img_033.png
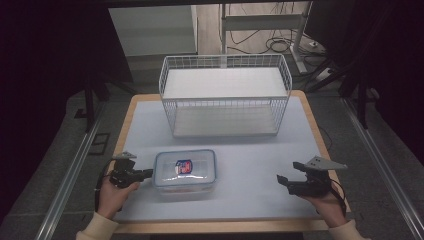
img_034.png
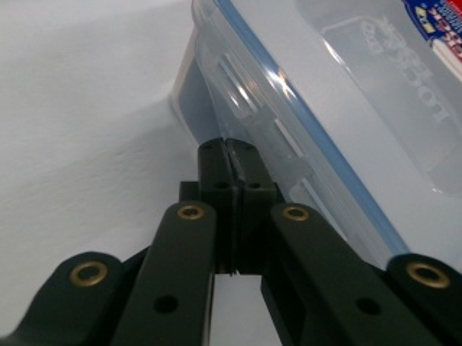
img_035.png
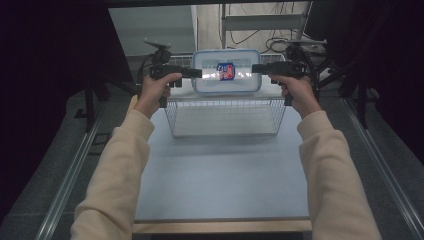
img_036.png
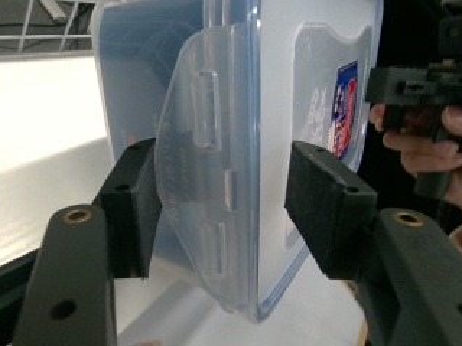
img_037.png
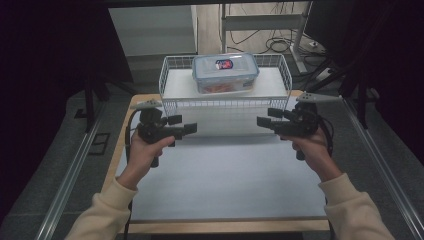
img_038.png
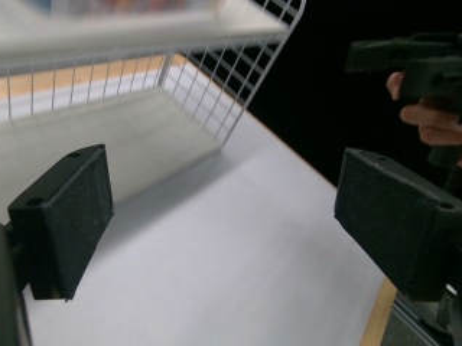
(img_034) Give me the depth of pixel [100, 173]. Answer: Around 12.6 cm
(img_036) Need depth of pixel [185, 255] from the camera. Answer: Around 14.8 cm
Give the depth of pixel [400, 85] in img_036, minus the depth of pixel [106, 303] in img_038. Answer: -5.3 cm
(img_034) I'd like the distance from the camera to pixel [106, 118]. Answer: Around 13.5 cm
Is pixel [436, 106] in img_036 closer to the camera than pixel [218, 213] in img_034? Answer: No
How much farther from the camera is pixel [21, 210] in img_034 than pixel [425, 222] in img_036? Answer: 3.3 cm
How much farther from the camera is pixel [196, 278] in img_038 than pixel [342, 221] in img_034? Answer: 23.1 cm
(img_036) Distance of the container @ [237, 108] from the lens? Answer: Around 9.8 cm
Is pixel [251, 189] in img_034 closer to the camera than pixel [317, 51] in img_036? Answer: Yes
